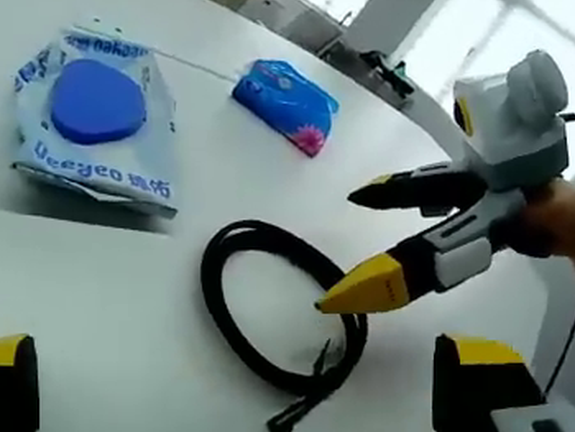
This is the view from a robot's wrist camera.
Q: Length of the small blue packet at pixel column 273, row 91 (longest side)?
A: 12.7 cm
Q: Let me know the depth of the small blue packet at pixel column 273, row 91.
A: 41.9 cm
